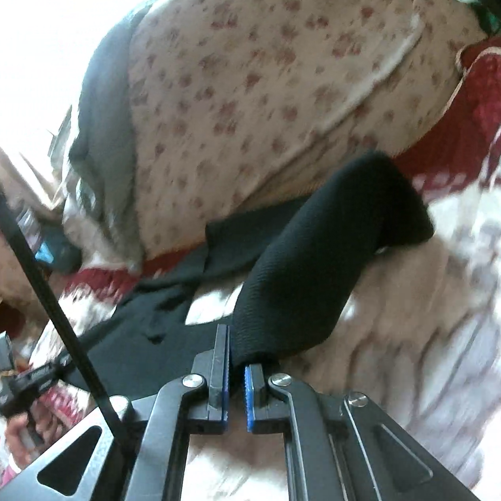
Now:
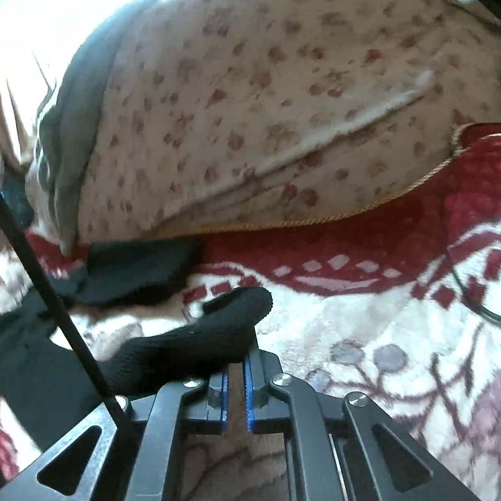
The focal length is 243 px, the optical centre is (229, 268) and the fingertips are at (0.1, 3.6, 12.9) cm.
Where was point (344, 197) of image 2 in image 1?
[397, 134]
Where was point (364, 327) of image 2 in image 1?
[463, 218]
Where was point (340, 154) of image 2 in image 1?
[382, 100]
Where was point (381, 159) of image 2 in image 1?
[413, 95]
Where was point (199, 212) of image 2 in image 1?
[276, 183]
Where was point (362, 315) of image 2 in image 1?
[457, 211]
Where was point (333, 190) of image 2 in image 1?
[387, 130]
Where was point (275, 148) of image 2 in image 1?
[327, 108]
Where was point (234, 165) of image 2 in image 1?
[297, 131]
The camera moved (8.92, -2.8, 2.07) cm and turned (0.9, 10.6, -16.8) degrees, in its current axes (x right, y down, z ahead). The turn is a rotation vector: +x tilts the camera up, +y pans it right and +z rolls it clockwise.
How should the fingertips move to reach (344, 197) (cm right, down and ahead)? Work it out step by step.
In image 1: (397, 134)
Lens distortion: too large to triangulate
Depth ≈ 26.4 cm
Right of the camera ≈ 13.9 cm
Down from the camera ≈ -8.7 cm
From the fingertips = (right, down, depth) - fingertips = (13.9, -8.7, 26.4) - (0.1, 3.6, 12.9) = (13.8, -12.3, 13.5) cm
Would the fingertips close on that exact spot? no
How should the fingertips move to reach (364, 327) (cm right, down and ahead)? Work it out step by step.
In image 1: (463, 218)
Lens distortion: large, but it has little effect on this depth
Corrected for the turn = (463, 218) rotated by (-0.9, -10.6, 16.8) degrees = (392, 283)
Disparity in y = 283 - 327 = -44 px
Pixels from centre = 283 - 268 = 15 px
Depth = (focal length · move down - pixels from centre · move ahead) / disparity = (243 · (-2.8) - 15 · 2.07) / (-44) = (-680.4 - 31.05) / (-44) = -711.45 / (-44) = 16.2 cm
Right of the camera ≈ 10.3 cm
Down from the camera ≈ 4.5 cm
From the fingertips = (right, down, depth) - fingertips = (10.3, 4.5, 16.2) - (0.1, 3.6, 12.9) = (10.2, 0.9, 3.3) cm
Would the fingertips close on that exact spot? no
